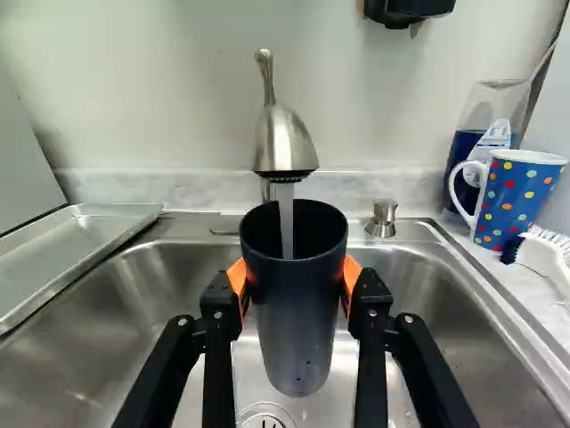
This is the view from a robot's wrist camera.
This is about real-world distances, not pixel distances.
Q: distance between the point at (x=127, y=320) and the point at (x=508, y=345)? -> About 51.5 centimeters apart.
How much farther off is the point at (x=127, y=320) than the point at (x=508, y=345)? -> Something like 14.5 centimeters.
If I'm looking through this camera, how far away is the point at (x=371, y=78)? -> About 37.7 centimeters from the camera.
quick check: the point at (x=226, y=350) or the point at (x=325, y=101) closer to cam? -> That would be the point at (x=226, y=350).
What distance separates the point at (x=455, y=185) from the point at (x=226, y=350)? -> My estimate is 42.1 centimeters.
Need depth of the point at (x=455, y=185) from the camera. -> It's roughly 35.9 centimeters from the lens.
